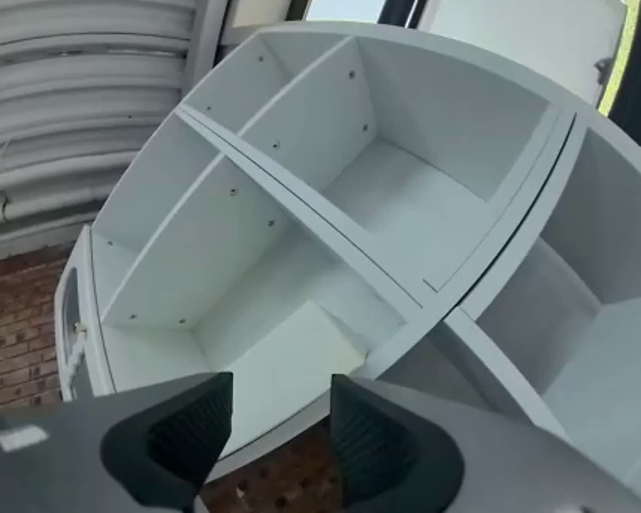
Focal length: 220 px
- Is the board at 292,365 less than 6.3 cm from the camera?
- nope
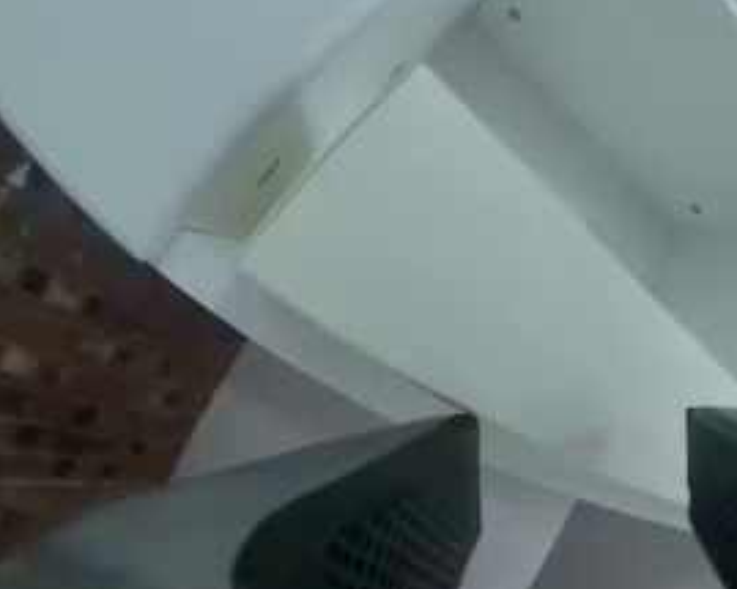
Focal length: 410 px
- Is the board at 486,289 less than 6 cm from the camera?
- nope
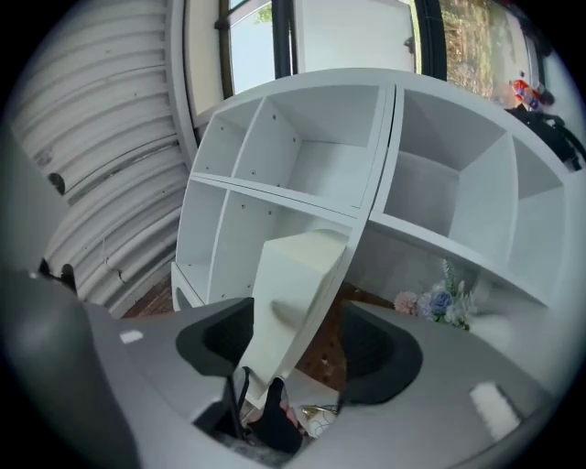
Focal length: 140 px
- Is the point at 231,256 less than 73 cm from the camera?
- yep
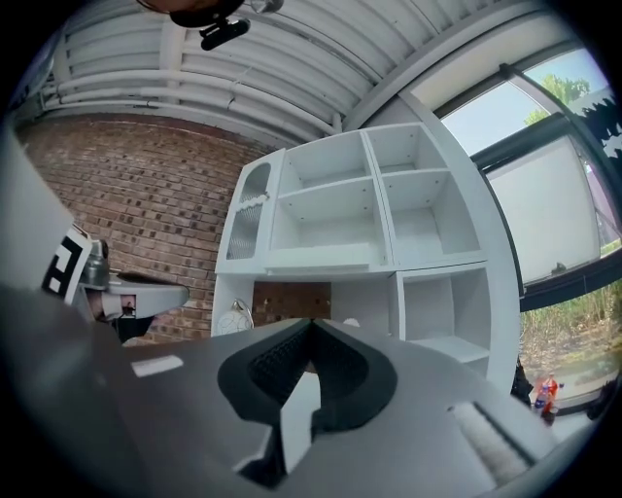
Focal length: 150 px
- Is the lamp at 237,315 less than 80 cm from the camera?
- yep
